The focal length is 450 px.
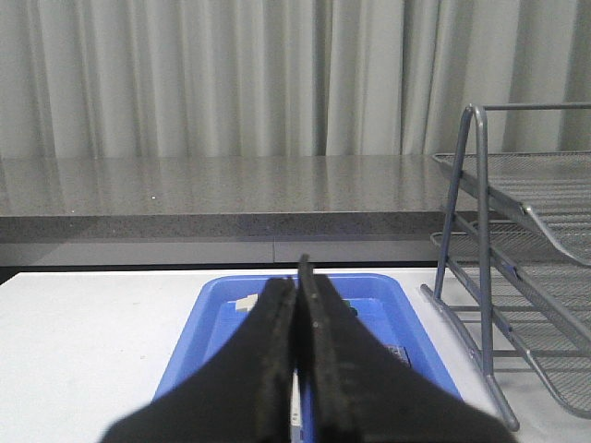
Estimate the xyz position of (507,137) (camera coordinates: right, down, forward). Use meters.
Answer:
(0.610, -0.185, 1.318)

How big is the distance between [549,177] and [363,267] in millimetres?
302

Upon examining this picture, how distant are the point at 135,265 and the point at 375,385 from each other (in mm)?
742

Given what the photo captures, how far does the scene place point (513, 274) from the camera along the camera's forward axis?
0.396 meters

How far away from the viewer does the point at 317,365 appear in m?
0.077

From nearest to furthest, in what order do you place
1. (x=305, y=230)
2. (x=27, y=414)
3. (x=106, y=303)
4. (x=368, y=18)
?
1. (x=27, y=414)
2. (x=106, y=303)
3. (x=305, y=230)
4. (x=368, y=18)

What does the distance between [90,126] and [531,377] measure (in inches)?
49.70

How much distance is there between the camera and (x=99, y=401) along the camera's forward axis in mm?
438

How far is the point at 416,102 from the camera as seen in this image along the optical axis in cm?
131.2

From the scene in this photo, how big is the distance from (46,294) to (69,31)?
0.872 metres

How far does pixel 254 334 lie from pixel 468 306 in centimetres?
54.4

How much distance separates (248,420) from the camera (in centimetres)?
6.0

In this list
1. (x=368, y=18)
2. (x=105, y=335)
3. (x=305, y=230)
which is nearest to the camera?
(x=105, y=335)

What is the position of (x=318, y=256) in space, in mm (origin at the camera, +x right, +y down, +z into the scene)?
(36, 91, 746)

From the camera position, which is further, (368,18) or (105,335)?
(368,18)

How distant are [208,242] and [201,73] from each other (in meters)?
0.702

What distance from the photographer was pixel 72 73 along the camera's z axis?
1.276 m

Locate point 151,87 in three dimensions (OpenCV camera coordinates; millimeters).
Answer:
(-409, -322, 1288)

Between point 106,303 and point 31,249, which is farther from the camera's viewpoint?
point 31,249

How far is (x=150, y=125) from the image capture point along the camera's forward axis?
4.317 feet

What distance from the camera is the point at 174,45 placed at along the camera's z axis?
4.136 feet

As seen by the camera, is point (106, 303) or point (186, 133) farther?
point (186, 133)

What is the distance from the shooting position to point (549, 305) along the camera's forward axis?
0.342 m
